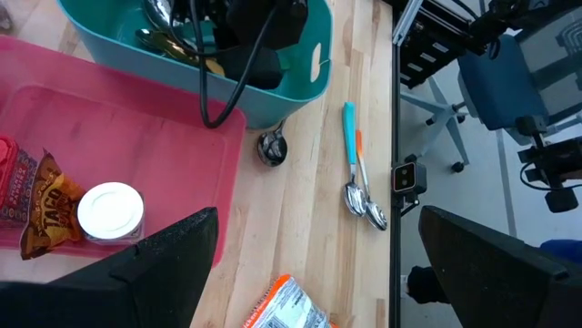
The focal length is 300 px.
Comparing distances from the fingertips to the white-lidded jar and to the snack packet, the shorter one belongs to the white-lidded jar.
